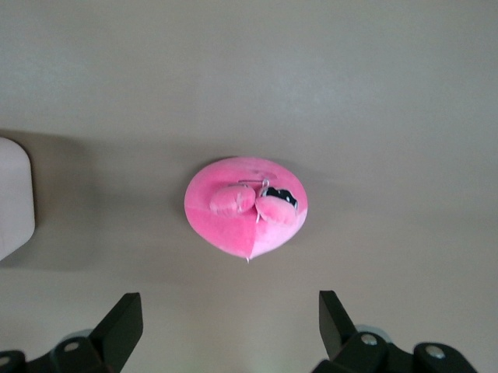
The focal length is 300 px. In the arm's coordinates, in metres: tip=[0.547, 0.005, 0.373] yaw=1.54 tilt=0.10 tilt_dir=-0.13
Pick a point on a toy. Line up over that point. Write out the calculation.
Toy: pixel (246, 203)
Where the gripper would land: (241, 202)
Offset right in the picture ≈ 0.005 m
Offset up in the picture ≈ -0.003 m
Picture right, in the arm's axes = (cos(yaw), sin(yaw)) = (cos(1.54), sin(1.54)) = (0.031, 1.000)
Picture up, in the arm's axes = (-sin(yaw), cos(yaw)) = (-1.000, 0.031)
Move = offset right × picture right + offset up × picture up = 0.005 × (0.031, 1.000) + (-0.003) × (-1.000, 0.031) = (0.003, 0.005) m
Goal = tip + move = (0.547, 0.005) + (0.003, 0.005) = (0.550, 0.010) m
Length of the move = √(0.003² + 0.005²) = 0.006 m
Lined up before moving (within 0.02 m)? 0.006 < 0.02, so yes
